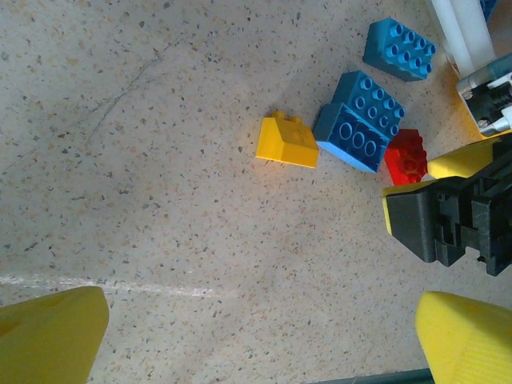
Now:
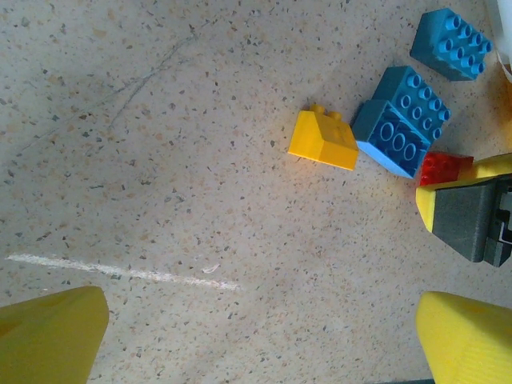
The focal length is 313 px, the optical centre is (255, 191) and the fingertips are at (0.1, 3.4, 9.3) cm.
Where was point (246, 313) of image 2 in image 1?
[229, 310]
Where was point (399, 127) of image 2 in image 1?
[358, 126]
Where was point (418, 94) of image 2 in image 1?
[371, 95]
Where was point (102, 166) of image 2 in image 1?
[81, 179]
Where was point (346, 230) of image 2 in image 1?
[320, 226]
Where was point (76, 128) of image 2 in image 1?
[56, 146]
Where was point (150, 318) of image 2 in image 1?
[137, 320]
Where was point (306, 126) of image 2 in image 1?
[268, 131]
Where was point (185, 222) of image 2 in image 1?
[163, 226]
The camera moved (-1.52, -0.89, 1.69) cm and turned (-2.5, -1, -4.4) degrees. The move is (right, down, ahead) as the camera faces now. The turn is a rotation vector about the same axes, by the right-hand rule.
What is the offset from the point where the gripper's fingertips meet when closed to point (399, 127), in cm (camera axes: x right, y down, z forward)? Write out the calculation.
Match in image 1: (358, 126)
Lens distortion: small
Corrected for the turn = (358, 126) rotated by (2.5, 1, 4.4) degrees = (370, 120)
Parallax in x = 370 - 399 = -29 px
Pixels from centre = 370 - 255 = 115 px
Depth = (focal length * move right - pixels from centre * move ahead) / parallax = (313 * (-1.52) - 115 * 1.69) / (-29) = (-475.76 - 194.35) / (-29) = -670.11 / (-29) = 23.1 cm
Right of the camera = (x - centre x) * depth / focal length = (399 - 255) * 23.1 / 313 = 10.6 cm
Down from the camera = (y - centre y) * depth / focal length = (127 - 191) * 23.1 / 313 = -4.7 cm
From the fingertips = (right, down, depth) - fingertips = (10.6, -4.7, 23.1) - (0.1, 3.4, 9.3) = (10.5, -8.1, 13.8) cm
Between the fingers? no
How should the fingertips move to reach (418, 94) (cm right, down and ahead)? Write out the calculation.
Match in image 1: (371, 95)
Lens distortion: small
Corrected for the turn = (371, 95) rotated by (2.5, 1, 4.4) degrees = (387, 89)
Parallax in x = 387 - 418 = -31 px
Pixels from centre = 387 - 255 = 132 px
Depth = (focal length * move right - pixels from centre * move ahead) / parallax = (313 * (-1.52) - 132 * 1.69) / (-31) = (-475.76 - 223.08) / (-31) = -698.84 / (-31) = 22.5 cm
Right of the camera ~ 11.8 cm
Down from the camera ~ -7.1 cm
From the fingertips = (right, down, depth) - fingertips = (11.8, -7.1, 22.5) - (0.1, 3.4, 9.3) = (11.7, -10.5, 13.2) cm
Between the fingers? no
